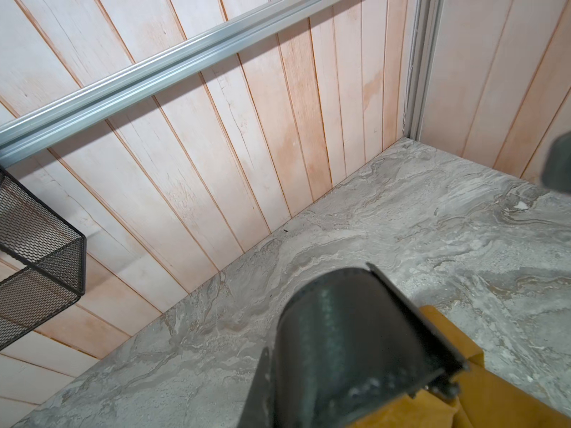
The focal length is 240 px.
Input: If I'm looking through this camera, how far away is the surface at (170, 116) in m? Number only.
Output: 0.345
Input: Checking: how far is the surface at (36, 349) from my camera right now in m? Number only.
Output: 0.368
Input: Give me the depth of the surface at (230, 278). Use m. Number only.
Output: 0.515
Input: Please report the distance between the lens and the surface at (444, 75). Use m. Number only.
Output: 0.546
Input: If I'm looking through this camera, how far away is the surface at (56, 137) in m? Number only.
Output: 0.256
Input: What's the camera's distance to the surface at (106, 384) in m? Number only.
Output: 0.429
